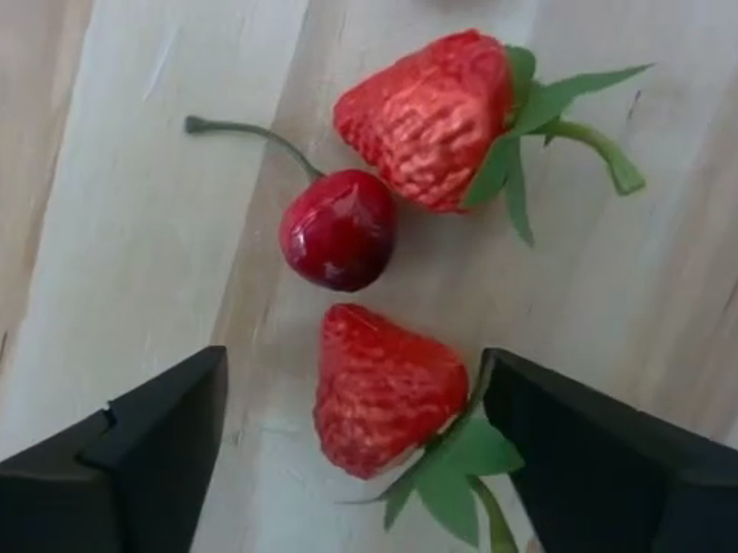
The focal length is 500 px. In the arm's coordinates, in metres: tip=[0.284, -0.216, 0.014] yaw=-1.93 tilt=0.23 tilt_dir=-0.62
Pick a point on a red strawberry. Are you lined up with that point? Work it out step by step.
Red strawberry: pixel (386, 390)
Going straight down, the gripper lands at: (356, 369)
Gap right in the picture: about 0.003 m
Gap up in the picture: about 0.000 m
Picture right, in the arm's axes = (cos(yaw), sin(yaw)) = (cos(-1.93), sin(-1.93)) = (-0.352, -0.936)
Picture up, in the arm's axes = (-sin(yaw), cos(yaw)) = (0.936, -0.352)
Move = gap right * picture right + gap up * picture up = 0.003 * (-0.352, -0.936) + 0.000 * (0.936, -0.352) = (-0.001, -0.003) m
Goal = tip + move = (0.284, -0.216) + (-0.001, -0.003) = (0.283, -0.219) m
Distance to move = sqrt((-0.001)^2 + (-0.003)^2) = 0.003 m
Lined up (within 0.02 m)? 0.003 < 0.02, so yes
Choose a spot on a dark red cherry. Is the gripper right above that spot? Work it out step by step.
Dark red cherry: pixel (339, 231)
Going straight down, the gripper lands at: (356, 369)
Gap right in the picture: about -0.005 m
Gap up in the picture: about 0.030 m
Picture right, in the arm's axes = (cos(yaw), sin(yaw)) = (cos(-1.93), sin(-1.93)) = (-0.352, -0.936)
Picture up, in the arm's axes = (-sin(yaw), cos(yaw)) = (0.936, -0.352)
Move = gap right * picture right + gap up * picture up = -0.005 * (-0.352, -0.936) + 0.030 * (0.936, -0.352) = (0.030, -0.006) m
Goal = tip + move = (0.284, -0.216) + (0.030, -0.006) = (0.314, -0.222) m
Distance to move = sqrt(0.030^2 + (-0.006)^2) = 0.031 m
Lined up (within 0.02 m)? 0.031 >= 0.02, so no
